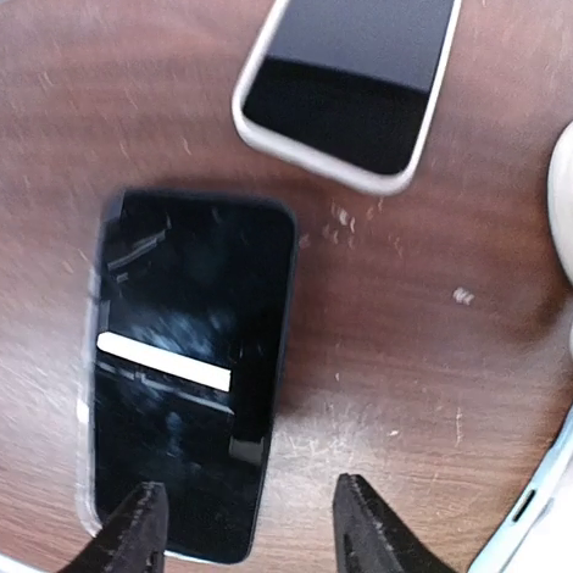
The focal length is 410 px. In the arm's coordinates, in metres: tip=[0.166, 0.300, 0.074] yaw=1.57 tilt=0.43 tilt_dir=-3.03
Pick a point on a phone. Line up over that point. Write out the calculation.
Phone: pixel (338, 90)
Going straight down, the gripper lands at: (256, 424)
Offset right in the picture: about 0.035 m
Offset up in the picture: about 0.128 m
Picture right, in the arm's axes = (cos(yaw), sin(yaw)) = (cos(1.57), sin(1.57)) = (0.001, 1.000)
Picture up, in the arm's axes = (-sin(yaw), cos(yaw)) = (-1.000, 0.001)
Move = offset right * picture right + offset up * picture up = 0.035 * (0.001, 1.000) + 0.128 * (-1.000, 0.001) = (-0.128, 0.035) m
New position = tip + move = (0.166, 0.300) + (-0.128, 0.035) = (0.038, 0.335) m
Distance to move = sqrt((-0.128)^2 + 0.035^2) = 0.133 m
Already lined up (within 0.02 m)? 0.133 >= 0.02, so no
